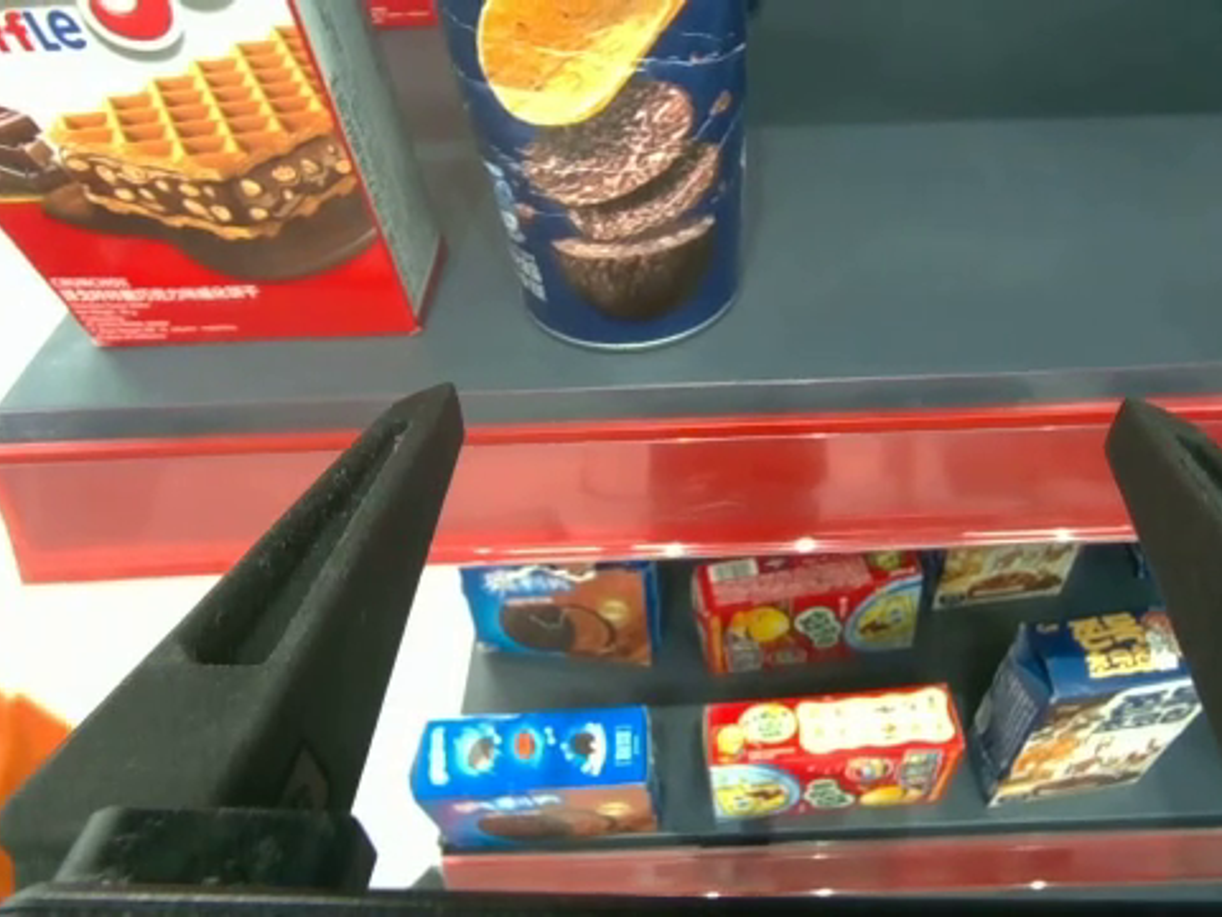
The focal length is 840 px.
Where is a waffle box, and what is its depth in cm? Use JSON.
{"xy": [197, 166], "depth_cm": 19.8}
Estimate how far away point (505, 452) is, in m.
0.22
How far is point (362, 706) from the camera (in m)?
0.09
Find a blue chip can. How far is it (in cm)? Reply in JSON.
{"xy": [604, 166], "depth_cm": 19.7}
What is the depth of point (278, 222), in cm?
21.3
